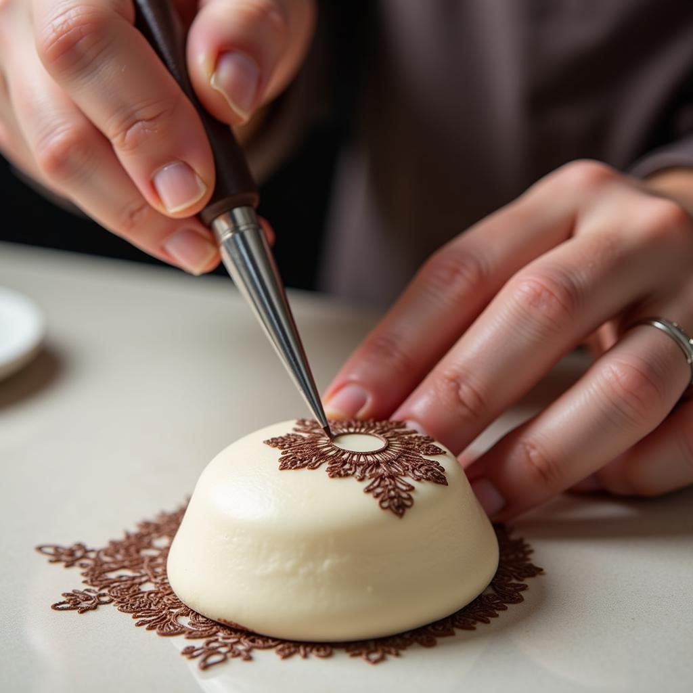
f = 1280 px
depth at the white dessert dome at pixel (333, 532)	298 mm
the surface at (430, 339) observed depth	375 mm
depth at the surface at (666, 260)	363 mm
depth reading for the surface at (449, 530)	310 mm
